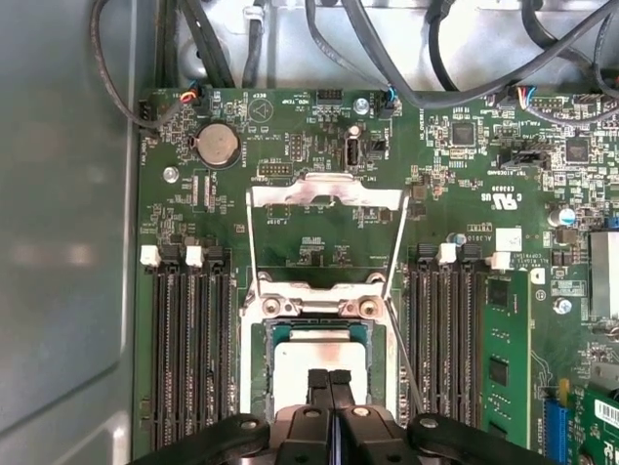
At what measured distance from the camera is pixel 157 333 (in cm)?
18.6

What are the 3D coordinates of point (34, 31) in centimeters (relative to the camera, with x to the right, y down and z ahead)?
(-8.8, -6.4, 12.2)

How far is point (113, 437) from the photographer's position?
0.577ft

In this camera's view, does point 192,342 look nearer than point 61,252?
No

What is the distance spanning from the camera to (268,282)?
0.602 feet

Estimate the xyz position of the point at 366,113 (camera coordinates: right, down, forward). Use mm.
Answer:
(29, -60, 195)

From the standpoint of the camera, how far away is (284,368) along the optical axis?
0.563ft

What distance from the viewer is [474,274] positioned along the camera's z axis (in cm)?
18.4

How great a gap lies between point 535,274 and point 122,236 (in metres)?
0.20

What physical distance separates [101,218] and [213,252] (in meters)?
0.05

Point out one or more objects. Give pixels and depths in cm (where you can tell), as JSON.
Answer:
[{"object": "motherboard", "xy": [310, 143], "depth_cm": 19.4}, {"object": "cpu cover", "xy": [324, 191]}]

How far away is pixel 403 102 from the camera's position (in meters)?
0.20

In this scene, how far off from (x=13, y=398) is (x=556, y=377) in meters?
0.23

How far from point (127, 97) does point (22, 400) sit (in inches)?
5.24

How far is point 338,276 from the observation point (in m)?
0.19

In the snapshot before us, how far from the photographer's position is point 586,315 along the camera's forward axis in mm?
191

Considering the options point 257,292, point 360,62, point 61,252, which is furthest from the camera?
point 360,62

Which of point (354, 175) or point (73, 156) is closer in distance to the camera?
point (73, 156)
